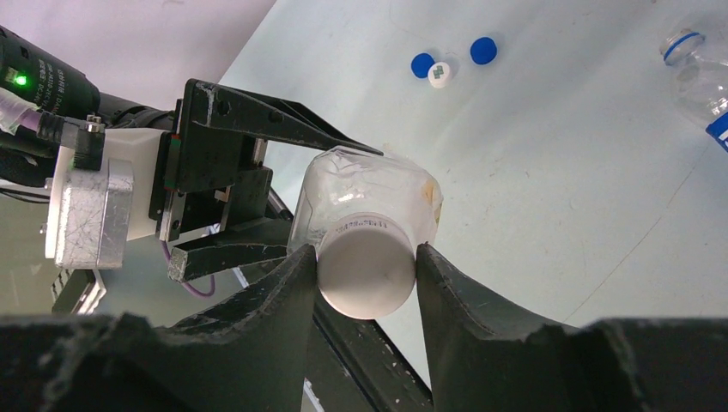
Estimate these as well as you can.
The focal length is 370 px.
<question>If a tool sweeps the white cap at (365,251) rightward in the camera image, does the white cap at (365,251) get closer to the blue cap at (483,51)? Return JSON.</question>
<answer>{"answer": "yes"}</answer>
<question>If the blue cap at (483,51) gets towed away from the middle of the image, which side goes first, right or left? Return JSON.</question>
<answer>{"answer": "right"}</answer>
<question>To make the blue cap at (483,51) as far from the camera as the bottle at (370,199), which way would the blue cap at (483,51) need to move, away from the camera or toward the camera? Return JSON.</question>
<answer>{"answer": "toward the camera"}</answer>
<question>If a gradient fades the image to black at its bottom edge, which of the bottle at (370,199) or the blue cap at (483,51) would be dimmed more? Return JSON.</question>
<answer>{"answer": "the bottle"}</answer>
<question>With y pointing up, when moving the mouse from the blue cap at (483,51) to the bottle at (370,199), is the vertical offset positive or negative? Return JSON.</question>
<answer>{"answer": "negative"}</answer>
<question>If the blue cap at (483,51) and the white cap at (365,251) swapped places, would the blue cap at (483,51) look smaller to the camera afterward? Return JSON.</question>
<answer>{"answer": "no"}</answer>
